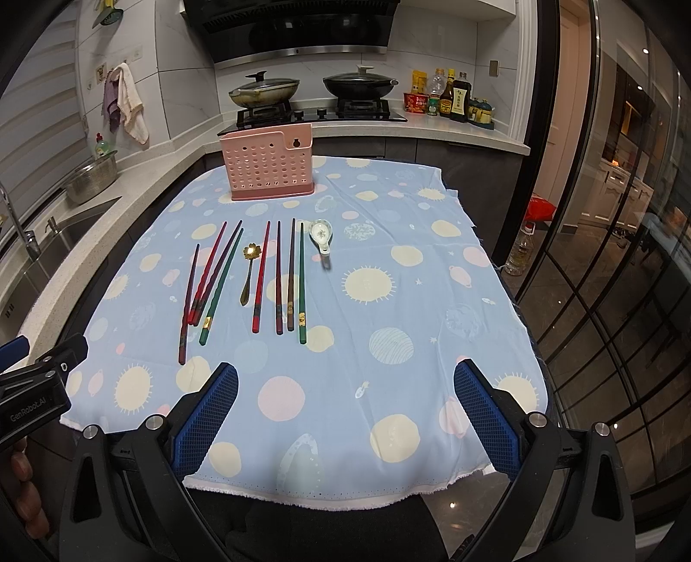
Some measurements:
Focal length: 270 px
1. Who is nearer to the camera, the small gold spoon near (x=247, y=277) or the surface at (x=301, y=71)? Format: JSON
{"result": "small gold spoon near (x=247, y=277)"}
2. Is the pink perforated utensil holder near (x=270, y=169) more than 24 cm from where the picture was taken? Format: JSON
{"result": true}
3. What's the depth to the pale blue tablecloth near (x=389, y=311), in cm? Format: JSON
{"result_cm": 31.8}
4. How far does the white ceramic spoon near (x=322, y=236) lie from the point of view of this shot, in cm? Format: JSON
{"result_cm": 42.2}
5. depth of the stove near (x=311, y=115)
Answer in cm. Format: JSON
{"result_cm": 96.3}
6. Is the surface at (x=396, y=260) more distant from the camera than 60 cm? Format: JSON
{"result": false}
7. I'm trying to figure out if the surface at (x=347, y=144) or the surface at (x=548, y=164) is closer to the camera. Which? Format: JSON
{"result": "surface at (x=347, y=144)"}
